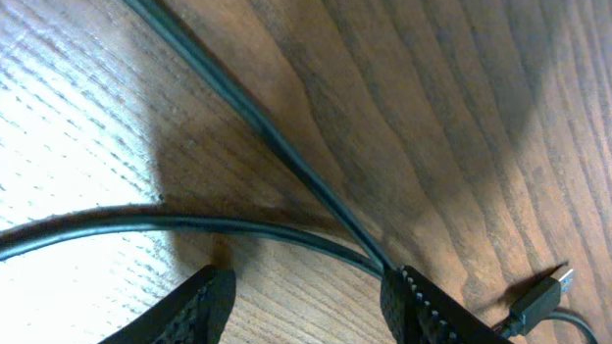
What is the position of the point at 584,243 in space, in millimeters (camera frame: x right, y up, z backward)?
(135, -35, -152)

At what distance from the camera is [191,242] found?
0.09 m

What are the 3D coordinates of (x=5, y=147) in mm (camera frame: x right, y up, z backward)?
(-66, 5, -69)

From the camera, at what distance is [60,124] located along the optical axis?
0.232 ft

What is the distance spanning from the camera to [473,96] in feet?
0.33

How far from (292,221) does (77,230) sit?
0.185 feet

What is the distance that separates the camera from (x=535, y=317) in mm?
147

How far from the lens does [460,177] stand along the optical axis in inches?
4.40

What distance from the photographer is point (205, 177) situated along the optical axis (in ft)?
0.28

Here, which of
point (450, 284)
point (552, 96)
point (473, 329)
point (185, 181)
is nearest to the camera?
point (473, 329)

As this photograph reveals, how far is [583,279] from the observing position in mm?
165

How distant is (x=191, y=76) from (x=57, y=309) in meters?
0.07

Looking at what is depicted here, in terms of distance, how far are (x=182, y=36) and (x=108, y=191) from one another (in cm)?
4.2

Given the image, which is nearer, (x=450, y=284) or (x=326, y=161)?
(x=326, y=161)

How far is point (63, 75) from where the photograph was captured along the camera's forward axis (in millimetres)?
67

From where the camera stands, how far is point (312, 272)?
0.355 ft

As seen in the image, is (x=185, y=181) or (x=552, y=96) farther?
(x=552, y=96)

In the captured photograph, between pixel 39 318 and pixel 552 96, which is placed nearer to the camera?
pixel 39 318

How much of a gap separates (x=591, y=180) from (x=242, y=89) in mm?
151

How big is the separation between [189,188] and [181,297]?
27 mm

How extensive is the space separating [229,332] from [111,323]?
0.04 metres

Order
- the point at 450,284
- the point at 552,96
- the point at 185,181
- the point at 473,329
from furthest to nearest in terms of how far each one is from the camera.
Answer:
the point at 450,284 > the point at 552,96 > the point at 185,181 > the point at 473,329

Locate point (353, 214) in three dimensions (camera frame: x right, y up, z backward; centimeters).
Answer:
(1.5, -1.4, -10.4)
